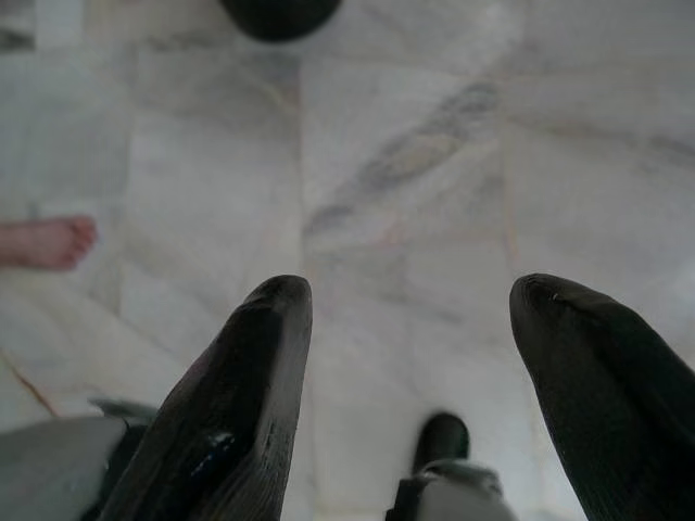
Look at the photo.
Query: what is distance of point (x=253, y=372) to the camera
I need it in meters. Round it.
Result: About 0.06m.
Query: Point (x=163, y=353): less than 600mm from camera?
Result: No.
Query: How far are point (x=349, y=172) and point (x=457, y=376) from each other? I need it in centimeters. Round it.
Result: About 36cm.
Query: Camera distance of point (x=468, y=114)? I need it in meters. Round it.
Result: About 0.71m.
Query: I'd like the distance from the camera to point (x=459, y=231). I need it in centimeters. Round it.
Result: About 67cm.
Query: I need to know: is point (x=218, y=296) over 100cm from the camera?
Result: No.
